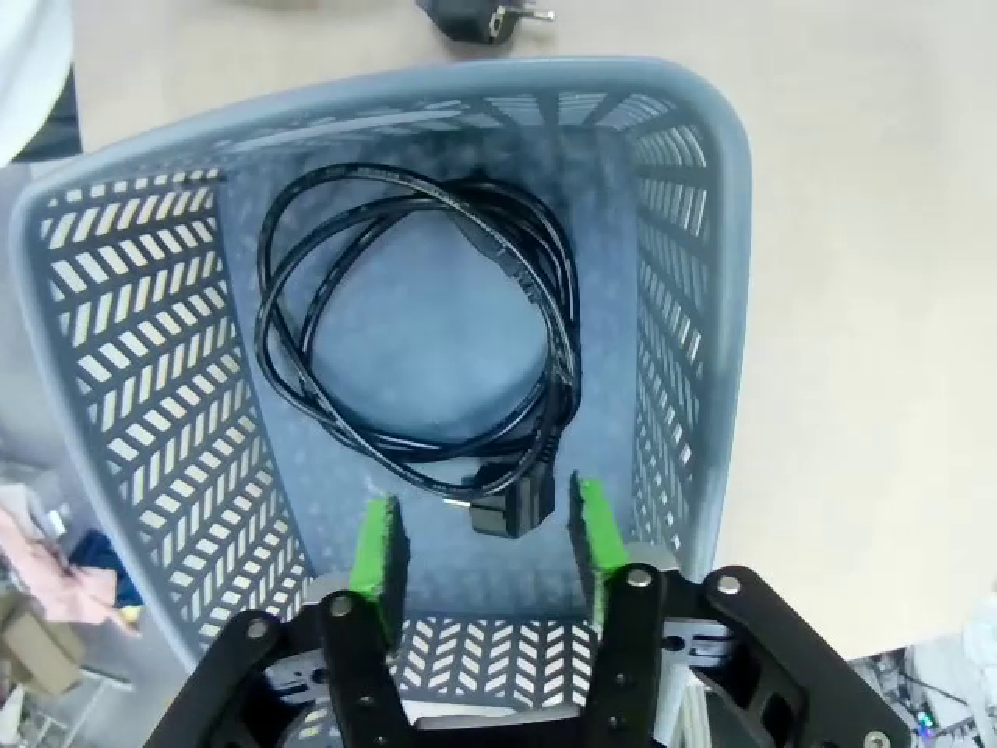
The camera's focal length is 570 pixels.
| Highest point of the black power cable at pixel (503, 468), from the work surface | 0.038m |
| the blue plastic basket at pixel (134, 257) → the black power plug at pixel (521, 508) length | 0.208m |
